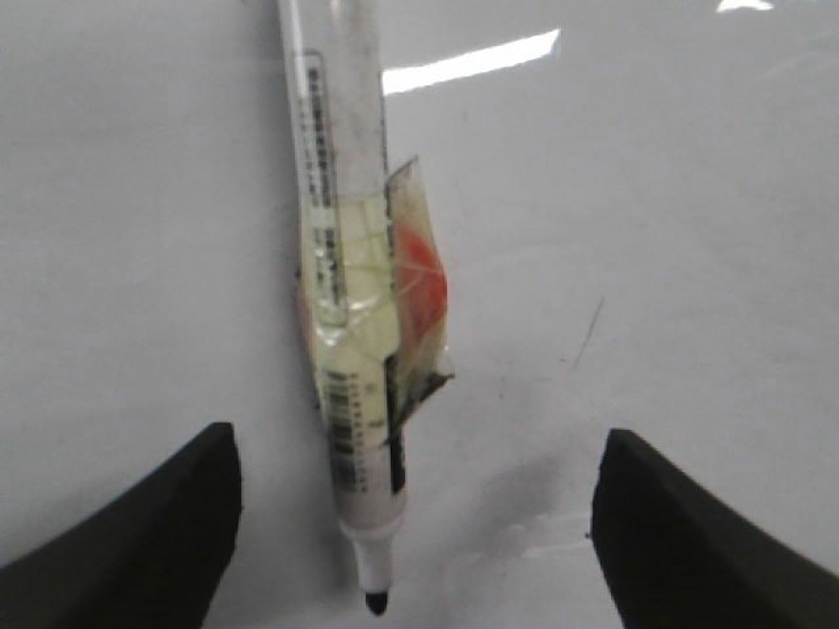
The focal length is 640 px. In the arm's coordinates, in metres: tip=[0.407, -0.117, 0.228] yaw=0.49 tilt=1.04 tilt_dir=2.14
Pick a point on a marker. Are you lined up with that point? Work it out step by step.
Marker: pixel (342, 328)
Going straight down, the gripper lands at: (438, 562)
Offset right in the picture ~ -0.011 m
Offset up in the picture ~ 0.017 m
Picture right, in the arm's axes = (cos(yaw), sin(yaw)) = (cos(0.49), sin(0.49)) = (0.882, 0.471)
Picture up, in the arm's axes = (-sin(yaw), cos(yaw)) = (-0.471, 0.882)
Move = offset right * picture right + offset up * picture up = -0.011 * (0.882, 0.471) + 0.017 * (-0.471, 0.882) = (-0.018, 0.010) m
New position = tip + move = (0.407, -0.117) + (-0.018, 0.010) = (0.389, -0.107) m
Length of the move = sqrt((-0.018)**2 + 0.010**2) = 0.021 m
Lined up (within 0.02 m)? 0.021 >= 0.02, so no
